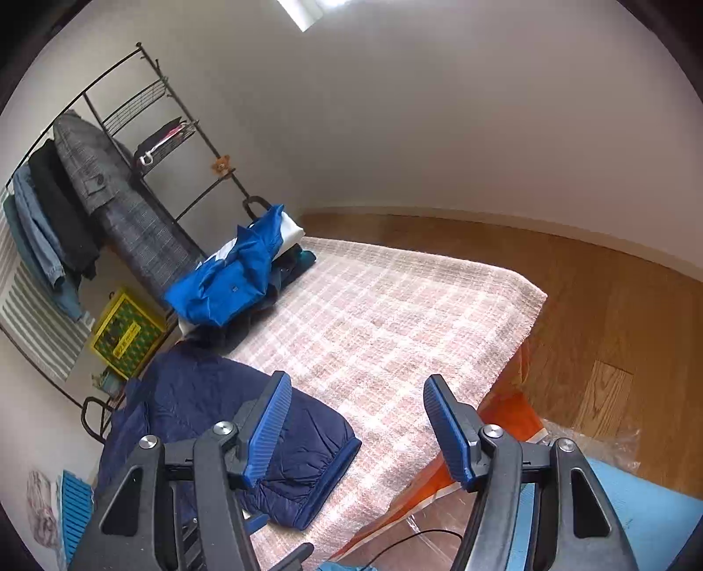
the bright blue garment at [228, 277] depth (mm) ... 444
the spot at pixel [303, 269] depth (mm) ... 514
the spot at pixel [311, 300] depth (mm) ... 438
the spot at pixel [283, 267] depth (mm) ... 482
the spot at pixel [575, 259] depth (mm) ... 558
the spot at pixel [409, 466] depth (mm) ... 202
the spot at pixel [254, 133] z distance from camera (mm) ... 1270
